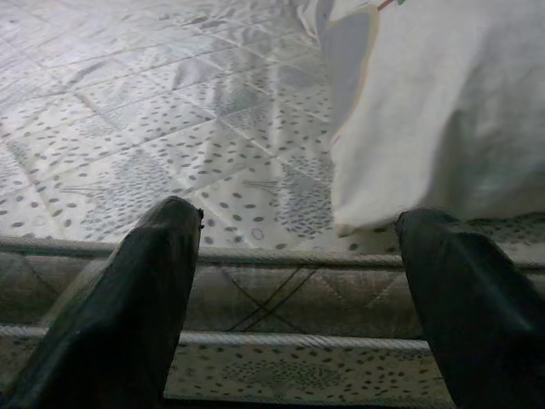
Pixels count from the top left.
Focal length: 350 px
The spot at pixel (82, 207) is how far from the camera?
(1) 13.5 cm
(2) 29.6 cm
(2)

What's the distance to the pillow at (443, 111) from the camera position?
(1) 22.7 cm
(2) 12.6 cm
(1)

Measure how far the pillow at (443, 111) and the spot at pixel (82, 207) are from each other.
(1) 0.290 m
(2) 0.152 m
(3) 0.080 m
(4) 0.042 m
(1)

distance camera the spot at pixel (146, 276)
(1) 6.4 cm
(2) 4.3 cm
(1)

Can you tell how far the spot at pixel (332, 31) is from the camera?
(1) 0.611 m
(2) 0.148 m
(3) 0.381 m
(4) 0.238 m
(3)

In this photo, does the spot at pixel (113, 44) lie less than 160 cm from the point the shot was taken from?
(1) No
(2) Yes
(2)

